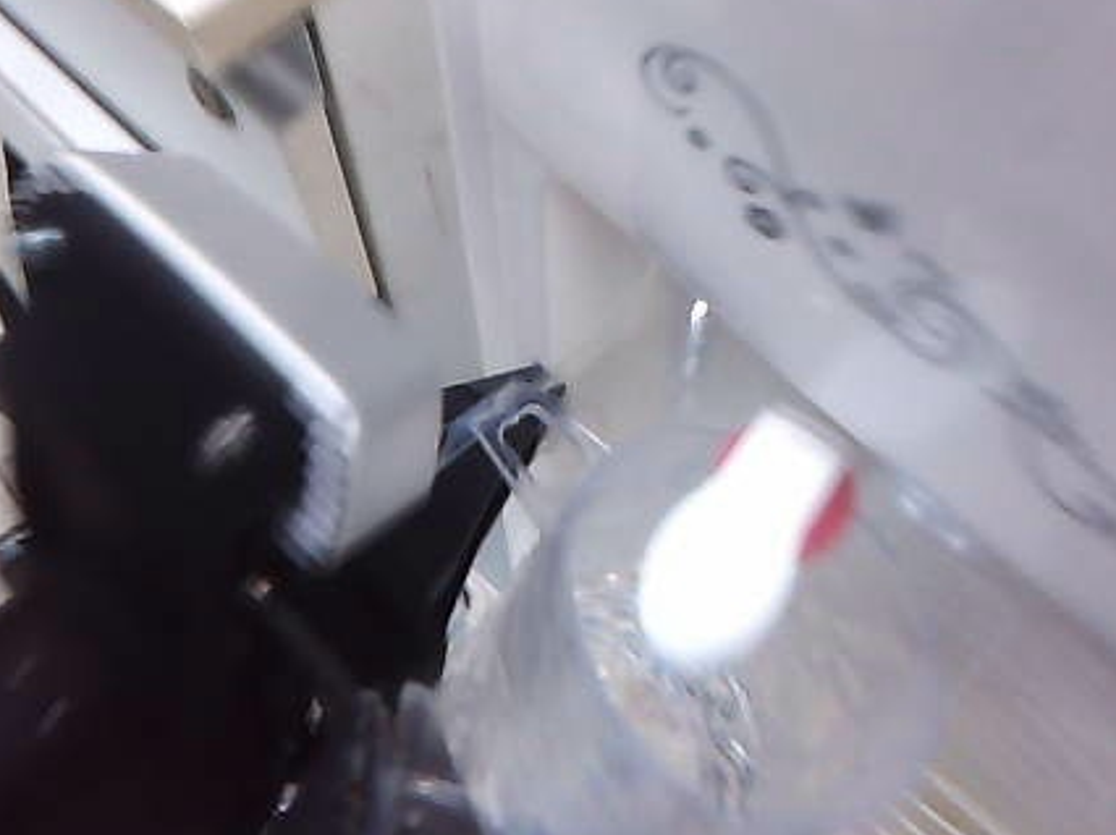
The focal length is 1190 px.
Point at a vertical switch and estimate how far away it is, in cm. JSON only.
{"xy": [740, 537], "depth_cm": 18.5}
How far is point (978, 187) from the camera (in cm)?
13.3
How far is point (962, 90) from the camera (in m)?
0.126
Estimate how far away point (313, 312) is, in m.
0.164
